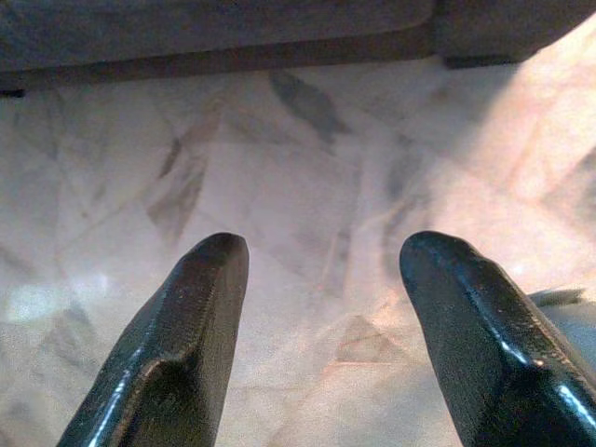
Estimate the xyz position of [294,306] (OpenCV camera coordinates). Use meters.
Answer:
(-0.015, 0.167, 0.743)

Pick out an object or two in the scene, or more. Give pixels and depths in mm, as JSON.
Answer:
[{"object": "marble floor", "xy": [278, 177], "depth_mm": 792}]

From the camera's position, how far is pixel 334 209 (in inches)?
28.84

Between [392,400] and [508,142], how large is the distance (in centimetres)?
49.3

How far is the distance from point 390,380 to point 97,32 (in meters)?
0.714

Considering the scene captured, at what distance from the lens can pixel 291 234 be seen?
30.02 inches

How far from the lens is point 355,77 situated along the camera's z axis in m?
0.765

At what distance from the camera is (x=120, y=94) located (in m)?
0.898

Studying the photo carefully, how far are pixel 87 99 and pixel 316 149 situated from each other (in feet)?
1.969

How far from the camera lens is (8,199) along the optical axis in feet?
3.364

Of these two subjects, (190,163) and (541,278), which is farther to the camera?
(190,163)

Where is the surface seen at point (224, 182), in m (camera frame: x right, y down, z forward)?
(-0.168, -0.086, 0.825)

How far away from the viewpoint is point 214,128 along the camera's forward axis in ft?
2.750

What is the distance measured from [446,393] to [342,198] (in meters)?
0.655

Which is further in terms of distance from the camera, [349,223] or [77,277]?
[77,277]

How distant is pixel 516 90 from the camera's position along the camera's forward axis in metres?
0.633

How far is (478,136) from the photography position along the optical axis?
0.649 metres

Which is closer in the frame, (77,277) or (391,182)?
(391,182)
